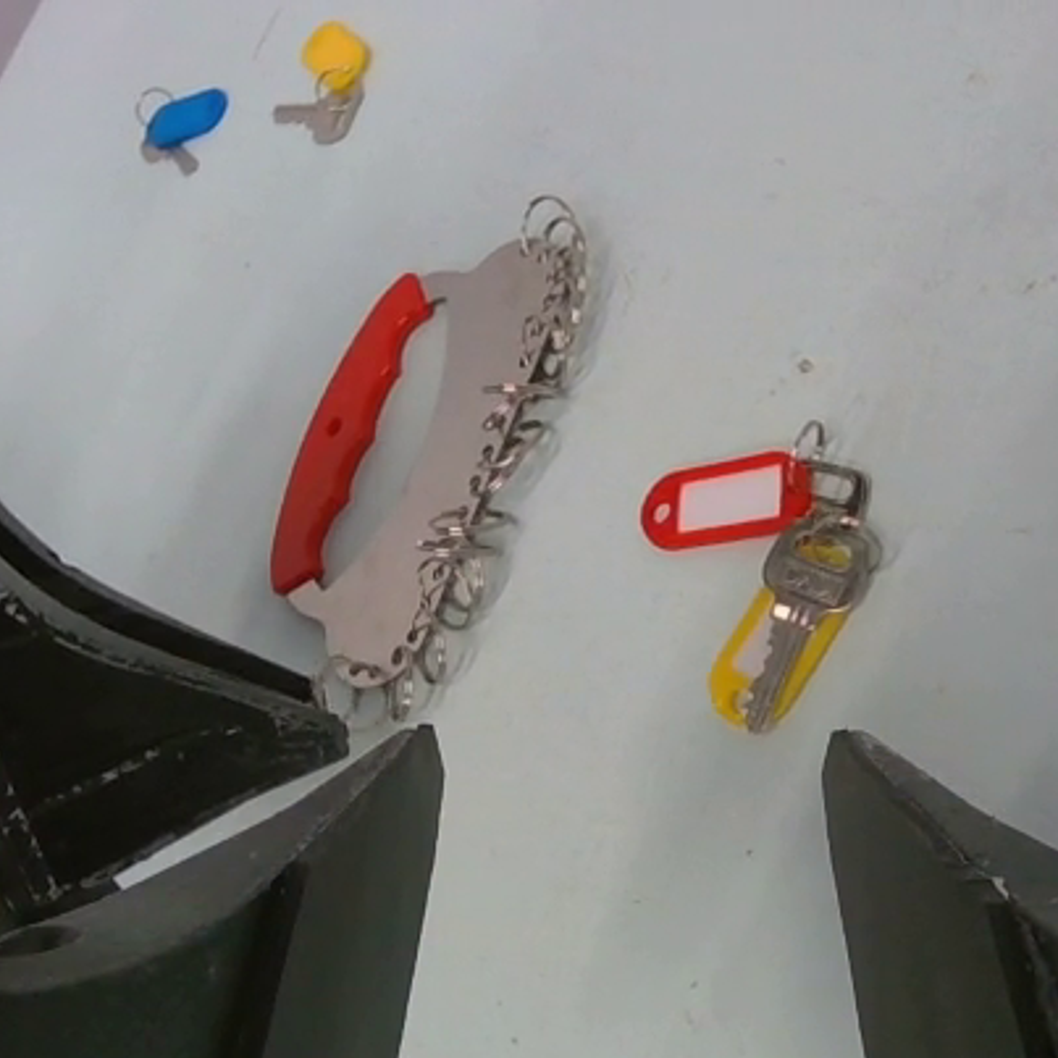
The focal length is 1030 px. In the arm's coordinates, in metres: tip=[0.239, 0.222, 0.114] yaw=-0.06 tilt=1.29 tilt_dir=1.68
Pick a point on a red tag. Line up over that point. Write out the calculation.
Red tag: pixel (752, 497)
Where the gripper would land: (856, 845)
Gap right in the image ≈ -0.018 m
Gap up in the image ≈ 0.088 m
Image right, in the arm's axes = (cos(yaw), sin(yaw)) = (cos(-0.06), sin(-0.06)) = (0.998, -0.060)
Image up, in the arm's axes = (-sin(yaw), cos(yaw)) = (0.060, 0.998)
Move = gap right · image right + gap up · image up = -0.018 · (0.998, -0.060) + 0.088 · (0.060, 0.998) = (-0.013, 0.089) m
Goal = tip + move = (0.239, 0.222) + (-0.013, 0.089) = (0.226, 0.311) m
Distance to move = √((-0.013)² + 0.089²) = 0.090 m
Lined up already (within 0.02 m)? 0.090 ≥ 0.02, so no
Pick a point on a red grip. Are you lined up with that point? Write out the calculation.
Red grip: pixel (339, 439)
Where the gripper would land: (856, 845)
Gap right in the image ≈ -0.163 m
Gap up in the image ≈ 0.145 m
Image right, in the arm's axes = (cos(yaw), sin(yaw)) = (cos(-0.06), sin(-0.06)) = (0.998, -0.060)
Image up, in the arm's axes = (-sin(yaw), cos(yaw)) = (0.060, 0.998)
Move = gap right · image right + gap up · image up = -0.163 · (0.998, -0.060) + 0.145 · (0.060, 0.998) = (-0.154, 0.154) m
Goal = tip + move = (0.239, 0.222) + (-0.154, 0.154) = (0.085, 0.376) m
Distance to move = √((-0.154)² + 0.154²) = 0.218 m
Lined up (within 0.02 m)? 0.218 ≥ 0.02, so no
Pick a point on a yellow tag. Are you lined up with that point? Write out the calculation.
Yellow tag: pixel (339, 59)
Where the gripper would land: (856, 845)
Gap right in the image ≈ -0.179 m
Gap up in the image ≈ 0.320 m
Image right, in the arm's axes = (cos(yaw), sin(yaw)) = (cos(-0.06), sin(-0.06)) = (0.998, -0.060)
Image up, in the arm's axes = (-sin(yaw), cos(yaw)) = (0.060, 0.998)
Move = gap right · image right + gap up · image up = -0.179 · (0.998, -0.060) + 0.320 · (0.060, 0.998) = (-0.159, 0.330) m
Goal = tip + move = (0.239, 0.222) + (-0.159, 0.330) = (0.080, 0.552) m
Distance to move = √((-0.159)² + 0.330²) = 0.366 m
Lined up (within 0.02 m)? 0.366 ≥ 0.02, so no
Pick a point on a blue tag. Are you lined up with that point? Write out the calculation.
Blue tag: pixel (192, 116)
Where the gripper would land: (856, 845)
Gap right in the image ≈ -0.269 m
Gap up in the image ≈ 0.338 m
Image right, in the arm's axes = (cos(yaw), sin(yaw)) = (cos(-0.06), sin(-0.06)) = (0.998, -0.060)
Image up, in the arm's axes = (-sin(yaw), cos(yaw)) = (0.060, 0.998)
Move = gap right · image right + gap up · image up = -0.269 · (0.998, -0.060) + 0.338 · (0.060, 0.998) = (-0.248, 0.353) m
Goal = tip + move = (0.239, 0.222) + (-0.248, 0.353) = (-0.009, 0.575) m
Distance to move = √((-0.248)² + 0.353²) = 0.431 m
Lined up (within 0.02 m)? 0.431 ≥ 0.02, so no
